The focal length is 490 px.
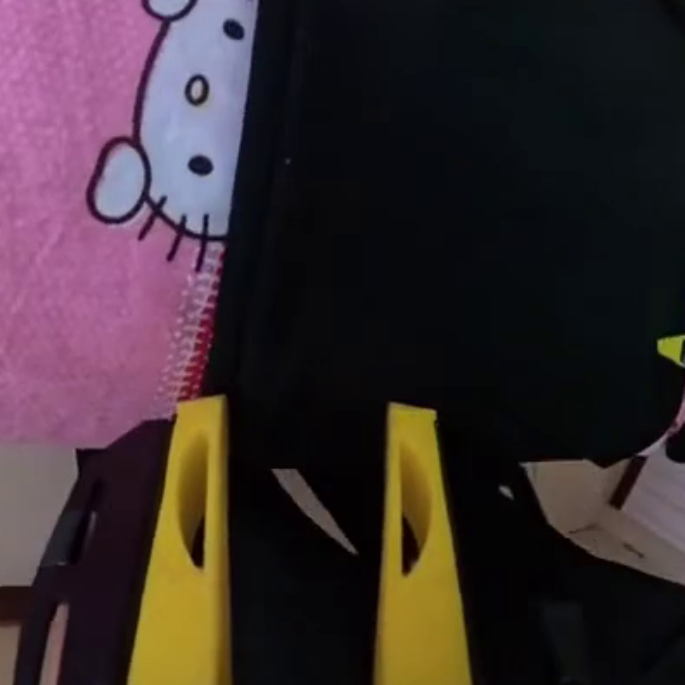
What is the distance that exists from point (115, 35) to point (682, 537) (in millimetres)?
3194

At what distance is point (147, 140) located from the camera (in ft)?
0.416

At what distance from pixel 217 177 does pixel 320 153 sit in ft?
0.108

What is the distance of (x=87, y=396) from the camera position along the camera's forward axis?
0.491 feet

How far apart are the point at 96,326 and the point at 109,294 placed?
1.1 centimetres

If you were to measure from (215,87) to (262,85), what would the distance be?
1.4cm

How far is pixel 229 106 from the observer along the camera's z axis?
13.6 centimetres

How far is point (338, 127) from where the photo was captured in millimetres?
149

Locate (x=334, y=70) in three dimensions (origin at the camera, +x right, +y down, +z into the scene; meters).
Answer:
(-0.001, -0.085, 0.142)

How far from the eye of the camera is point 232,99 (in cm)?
13.6

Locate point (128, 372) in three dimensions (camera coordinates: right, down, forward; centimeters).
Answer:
(-7.1, 0.9, 15.3)

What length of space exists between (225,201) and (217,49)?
47 millimetres

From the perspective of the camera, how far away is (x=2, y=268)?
117mm

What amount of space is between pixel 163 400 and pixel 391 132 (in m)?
0.122

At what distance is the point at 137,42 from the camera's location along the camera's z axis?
0.379 feet

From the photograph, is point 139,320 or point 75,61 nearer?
point 75,61

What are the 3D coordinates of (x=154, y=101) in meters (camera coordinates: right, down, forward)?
(-0.051, -0.069, 0.124)

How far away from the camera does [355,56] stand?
0.470 ft

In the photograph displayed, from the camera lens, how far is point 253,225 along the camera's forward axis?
145mm
